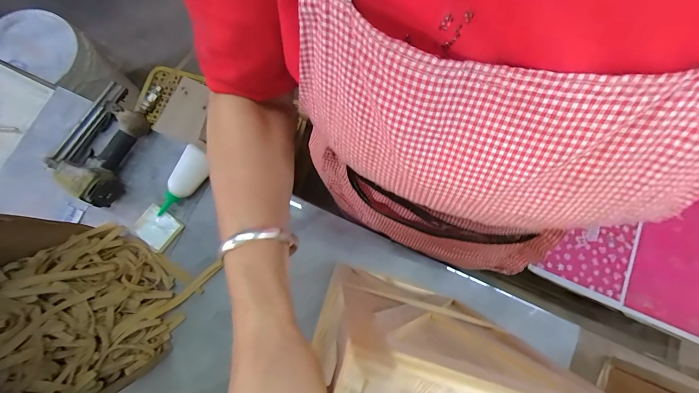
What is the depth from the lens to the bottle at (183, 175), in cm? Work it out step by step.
Edge pixels: (198, 147), (160, 216)
Physical size across the line of sight ≈ 15.6 cm
Size in pixels = √((198 - 160)² + (216 - 147)²) = 79 px
Focal length ≈ 310 px
Distance = focal length × physical size / size in pixels = 310 × 15.6 / 79 = 61.2 cm
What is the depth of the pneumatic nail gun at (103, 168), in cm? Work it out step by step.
Edge pixels: (160, 87), (70, 193)
Physical size across the line of sight ≈ 27.4 cm
Size in pixels = √((160 - 70)² + (193 - 87)²) = 139 px
Distance = focal length × physical size / size in pixels = 310 × 27.4 / 139 = 61.1 cm
